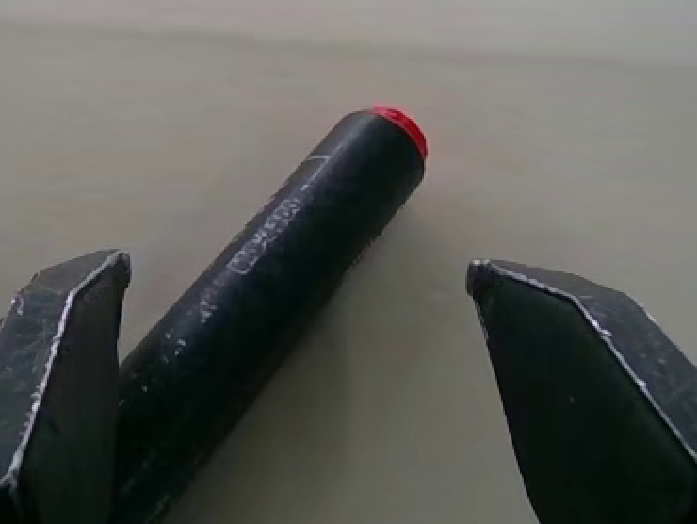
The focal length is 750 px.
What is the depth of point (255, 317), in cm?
11.2
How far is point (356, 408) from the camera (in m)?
0.12
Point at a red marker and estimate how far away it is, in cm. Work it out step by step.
Location: (274, 253)
Opposite edges: (188, 288), (281, 361)
Size in pixels = sqrt((281 - 188)^2 + (361 - 288)^2) = 118 px
Physical size ≈ 1.8 cm
Depth = focal length * physical size / size in pixels = 750 * 1.8 / 118 = 11.4 cm
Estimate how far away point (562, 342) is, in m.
0.08
